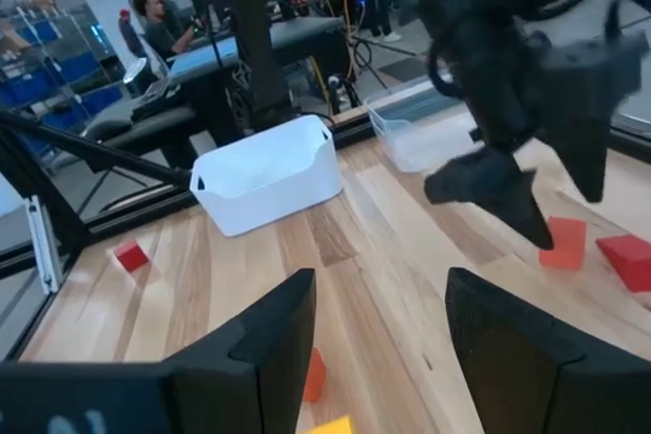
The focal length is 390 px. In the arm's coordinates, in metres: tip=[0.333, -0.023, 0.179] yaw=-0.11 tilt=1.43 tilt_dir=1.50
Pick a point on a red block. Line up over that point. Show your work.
Red block: at (644, 264)
Going straight down, the gripper lands: below the image
Error right in the image ≈ 0.177 m
Error up in the image ≈ 0.151 m
Image right, in the arm's axes = (cos(yaw), sin(yaw)) = (cos(-0.11), sin(-0.11)) = (0.994, -0.110)
Image up, in the arm's axes = (-sin(yaw), cos(yaw)) = (0.110, 0.994)
Move = error right × image right + error up × image up = 0.177 × (0.994, -0.110) + 0.151 × (0.110, 0.994) = (0.193, 0.131) m
Target = tip + move = (0.333, -0.023) + (0.193, 0.131) = (0.526, 0.108) m
Distance to move = √(0.193² + 0.131²) = 0.233 m
Lined up before moving (within 0.02 m)? 0.233 ≥ 0.02, so no
